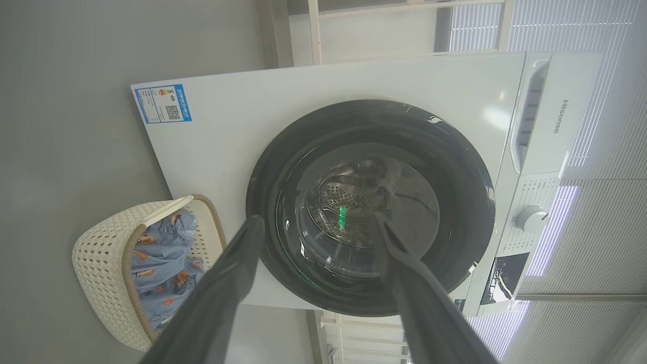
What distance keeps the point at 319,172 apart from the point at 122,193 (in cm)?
37.2

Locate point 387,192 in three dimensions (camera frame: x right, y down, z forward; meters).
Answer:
(0.135, 0.035, 0.512)

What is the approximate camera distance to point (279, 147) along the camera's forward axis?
0.430 m

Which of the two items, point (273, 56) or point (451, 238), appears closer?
point (451, 238)

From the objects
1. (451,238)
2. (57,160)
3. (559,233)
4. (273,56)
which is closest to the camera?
(57,160)

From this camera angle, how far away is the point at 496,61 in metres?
0.351

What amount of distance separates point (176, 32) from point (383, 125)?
1.832 ft

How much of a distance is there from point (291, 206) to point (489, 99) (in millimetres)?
388

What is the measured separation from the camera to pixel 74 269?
1.223 feet

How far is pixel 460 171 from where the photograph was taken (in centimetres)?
40.9

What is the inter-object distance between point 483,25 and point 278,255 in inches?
47.18

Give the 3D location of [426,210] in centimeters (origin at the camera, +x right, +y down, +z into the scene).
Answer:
(20.5, 6.7, 48.8)

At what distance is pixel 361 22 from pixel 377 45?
119 mm

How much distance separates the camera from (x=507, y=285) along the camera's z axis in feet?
1.732

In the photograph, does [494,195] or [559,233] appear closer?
[494,195]

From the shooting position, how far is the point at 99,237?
0.367 meters

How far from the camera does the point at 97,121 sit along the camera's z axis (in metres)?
0.416

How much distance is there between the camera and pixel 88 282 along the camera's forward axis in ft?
1.189

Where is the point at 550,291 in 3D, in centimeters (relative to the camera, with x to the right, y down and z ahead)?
(143.7, 72.6, 149.9)

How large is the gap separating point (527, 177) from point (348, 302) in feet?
1.402

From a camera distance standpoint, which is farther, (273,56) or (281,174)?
(273,56)

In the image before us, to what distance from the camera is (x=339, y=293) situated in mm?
554

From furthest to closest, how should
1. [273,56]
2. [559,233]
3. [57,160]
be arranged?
[559,233] → [273,56] → [57,160]
